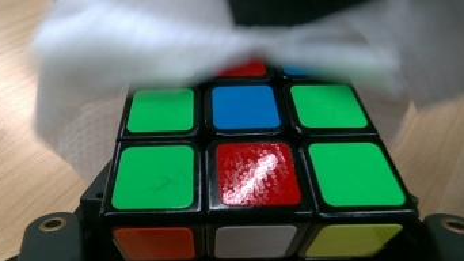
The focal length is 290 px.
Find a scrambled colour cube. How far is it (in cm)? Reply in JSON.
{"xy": [243, 184], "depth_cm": 6.3}
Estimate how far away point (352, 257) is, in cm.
7.2
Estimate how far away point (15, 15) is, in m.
0.344
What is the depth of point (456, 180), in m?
0.192
